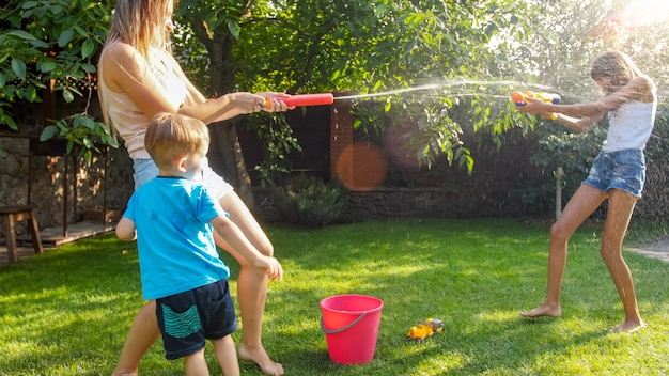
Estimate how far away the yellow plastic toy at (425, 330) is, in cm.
332.6
